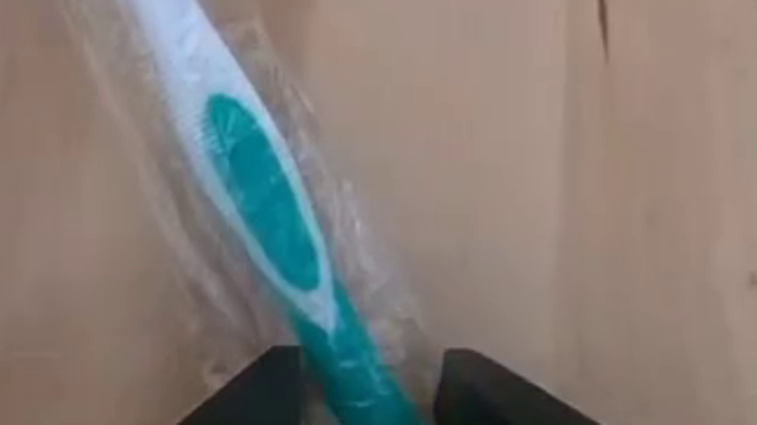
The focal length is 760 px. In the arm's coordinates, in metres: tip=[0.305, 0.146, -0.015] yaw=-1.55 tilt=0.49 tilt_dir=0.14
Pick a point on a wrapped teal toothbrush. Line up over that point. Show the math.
Wrapped teal toothbrush: at (279, 244)
Where the gripper would land: (392, 375)
Gap right in the picture ≈ -0.015 m
Gap up in the picture ≈ 0.017 m
Picture right, in the arm's axes = (cos(yaw), sin(yaw)) = (cos(-1.55), sin(-1.55)) = (0.021, -1.000)
Picture up, in the arm's axes = (-sin(yaw), cos(yaw)) = (1.000, 0.021)
Move = gap right × picture right + gap up × picture up = -0.015 × (0.021, -1.000) + 0.017 × (1.000, 0.021) = (0.017, 0.015) m
Target = tip + move = (0.305, 0.146) + (0.017, 0.015) = (0.322, 0.161) m
Length of the move = √(0.017² + 0.015²) = 0.023 m
Lined up already (within 0.02 m)? 0.023 ≥ 0.02, so no
